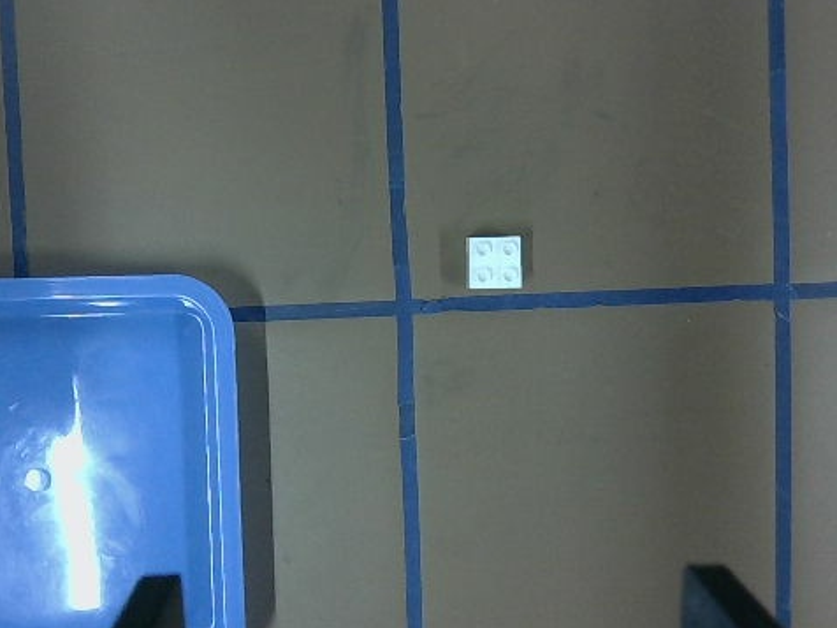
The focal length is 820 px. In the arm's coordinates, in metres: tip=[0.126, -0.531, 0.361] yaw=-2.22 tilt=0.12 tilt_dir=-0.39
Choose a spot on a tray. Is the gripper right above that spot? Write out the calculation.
Tray: pixel (13, 470)
Where the gripper would land: (407, 386)
Gap right in the picture ≈ -0.258 m
Gap up in the picture ≈ -0.049 m
Picture right, in the arm's axes = (cos(yaw), sin(yaw)) = (cos(-2.22), sin(-2.22)) = (-0.605, -0.797)
Picture up, in the arm's axes = (-sin(yaw), cos(yaw)) = (0.797, -0.605)
Move = gap right · picture right + gap up · picture up = -0.258 · (-0.605, -0.797) + (-0.049) · (0.797, -0.605) = (0.117, 0.235) m
Goal = tip + move = (0.126, -0.531) + (0.117, 0.235) = (0.243, -0.296) m
Length of the move = √(0.117² + 0.235²) = 0.263 m
Lined up (within 0.02 m)? 0.263 ≥ 0.02, so no
